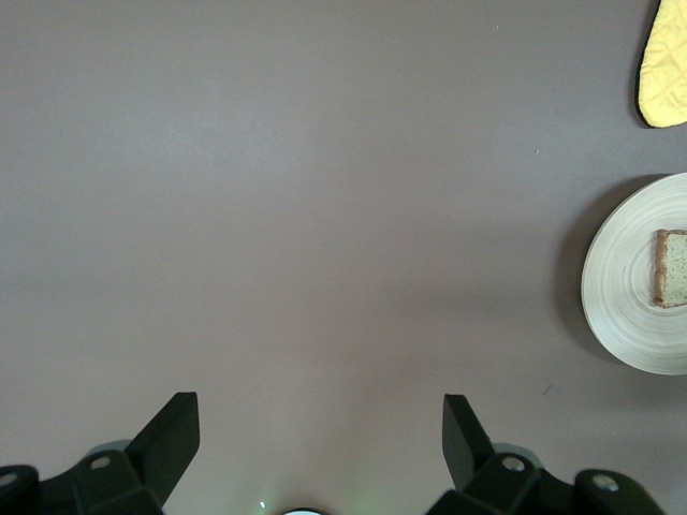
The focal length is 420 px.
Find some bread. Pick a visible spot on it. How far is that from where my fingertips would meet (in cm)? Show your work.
Where the fingertips would meet: pixel (320, 419), depth ≈ 16.4 cm
Bread: pixel (671, 241), depth ≈ 60.6 cm
Ahead = object depth − fingertip depth = 60.6 − 16.4 = 44.2 cm
Right of the fingertips ≈ 48.8 cm
Down from the fingertips ≈ -9.2 cm
Distance = √(ahead² + right² + down²) = √(44.2² + 48.8² + (-9.2)²) = 66.5 cm
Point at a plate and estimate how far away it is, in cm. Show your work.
Pixel: (642, 333)
Opposite edges: (634, 194), (634, 366)
Apparent span = 366 − 194 = 172 px
Actual span ≈ 26.3 cm
Depth = focal length × actual span ÷ apparent span = 420 × 26.3 ÷ 172 = 64.2 cm
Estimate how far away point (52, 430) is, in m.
0.703
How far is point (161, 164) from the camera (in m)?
0.615
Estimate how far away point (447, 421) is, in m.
0.143
